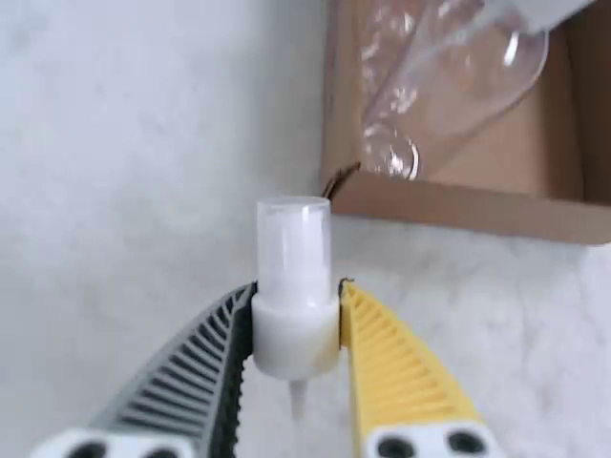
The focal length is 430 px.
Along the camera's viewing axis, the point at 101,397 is 16.4 centimeters out.
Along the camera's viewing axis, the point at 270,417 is 17.3 centimeters out.
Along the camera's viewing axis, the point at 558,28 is 24.8 centimeters out.
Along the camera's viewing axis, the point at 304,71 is 21.9 centimeters out.
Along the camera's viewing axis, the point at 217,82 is 20.9 centimeters out.
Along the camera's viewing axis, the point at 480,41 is 23.8 centimeters out.
